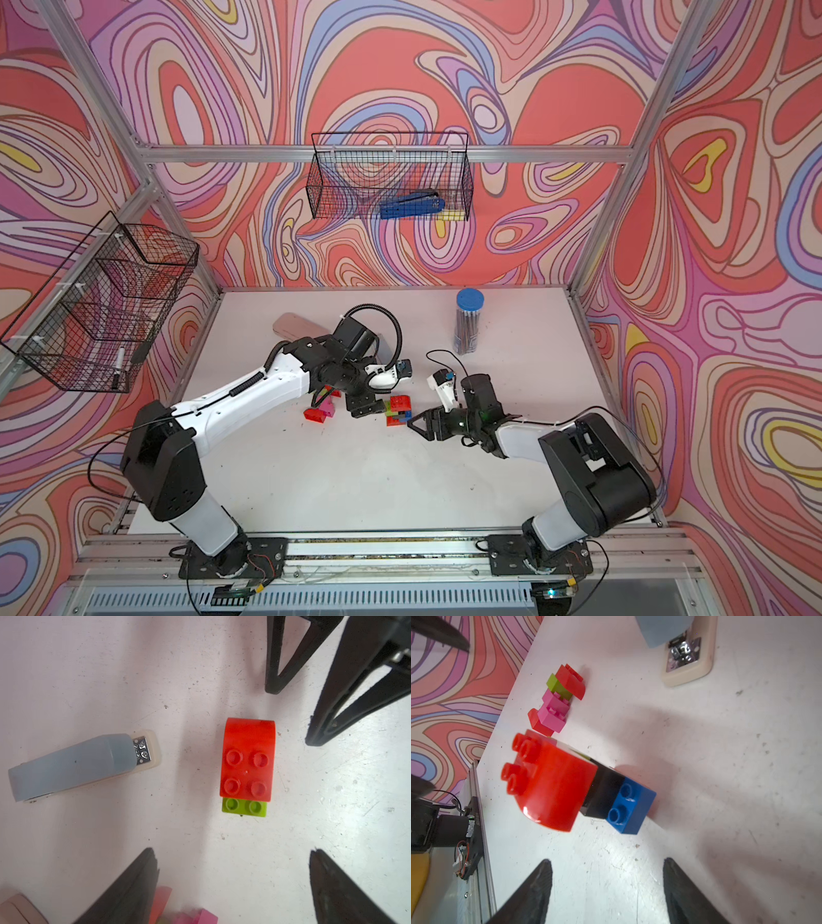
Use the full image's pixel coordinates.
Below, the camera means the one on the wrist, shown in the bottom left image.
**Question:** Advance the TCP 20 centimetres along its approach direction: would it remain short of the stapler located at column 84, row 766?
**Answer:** Nope

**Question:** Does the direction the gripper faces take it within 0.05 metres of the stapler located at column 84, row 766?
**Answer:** Nope

